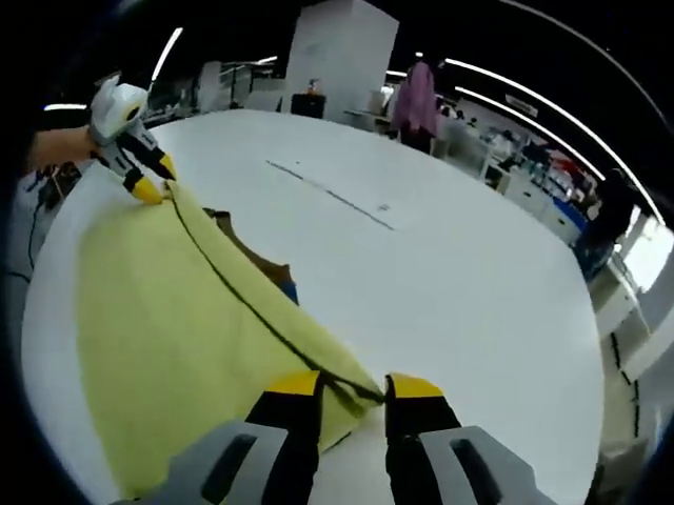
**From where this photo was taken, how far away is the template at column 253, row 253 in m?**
0.191

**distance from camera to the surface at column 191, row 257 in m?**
0.168

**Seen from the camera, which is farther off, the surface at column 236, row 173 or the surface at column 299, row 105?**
surface at column 299, row 105

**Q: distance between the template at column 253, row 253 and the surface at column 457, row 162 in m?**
2.038

